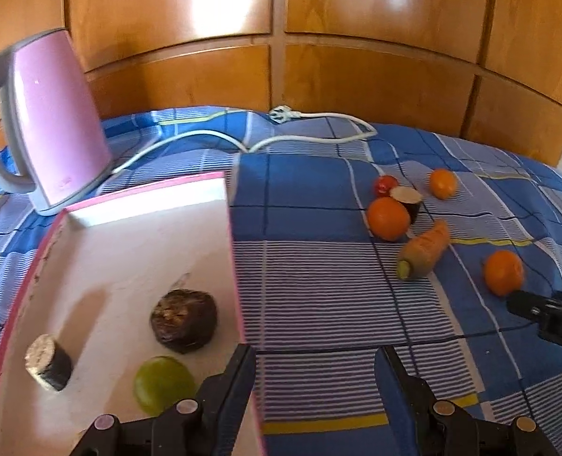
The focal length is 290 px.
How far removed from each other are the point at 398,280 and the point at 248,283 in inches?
4.39

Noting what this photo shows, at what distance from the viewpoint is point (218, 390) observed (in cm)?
7.9

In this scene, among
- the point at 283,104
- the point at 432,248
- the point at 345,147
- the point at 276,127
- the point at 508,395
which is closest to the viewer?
the point at 508,395

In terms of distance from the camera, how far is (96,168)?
325 mm

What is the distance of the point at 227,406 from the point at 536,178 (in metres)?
0.61

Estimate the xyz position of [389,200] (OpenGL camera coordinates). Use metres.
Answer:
(0.092, 0.026, -0.238)

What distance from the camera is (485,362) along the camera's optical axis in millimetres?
138

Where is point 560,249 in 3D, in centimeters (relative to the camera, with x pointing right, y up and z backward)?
(33.6, -0.8, -23.0)

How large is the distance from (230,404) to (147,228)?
214 millimetres

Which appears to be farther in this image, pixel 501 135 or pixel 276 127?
pixel 501 135

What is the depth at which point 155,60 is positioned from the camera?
40.5cm

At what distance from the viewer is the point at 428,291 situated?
19.3 cm

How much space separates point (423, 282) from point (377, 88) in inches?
15.41

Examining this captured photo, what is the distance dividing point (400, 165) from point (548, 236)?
21.5 centimetres

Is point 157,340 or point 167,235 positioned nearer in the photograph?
point 157,340

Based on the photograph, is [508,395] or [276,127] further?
[276,127]

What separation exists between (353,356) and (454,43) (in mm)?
551

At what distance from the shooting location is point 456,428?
0.05 metres

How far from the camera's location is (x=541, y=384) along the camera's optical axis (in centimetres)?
11.5

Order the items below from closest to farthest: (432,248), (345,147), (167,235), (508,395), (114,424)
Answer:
(114,424) < (508,395) < (432,248) < (167,235) < (345,147)

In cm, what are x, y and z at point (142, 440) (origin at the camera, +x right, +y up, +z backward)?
(-4.2, -5.7, -5.9)

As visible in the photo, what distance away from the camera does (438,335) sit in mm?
161

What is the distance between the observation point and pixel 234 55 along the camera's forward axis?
41.7 centimetres
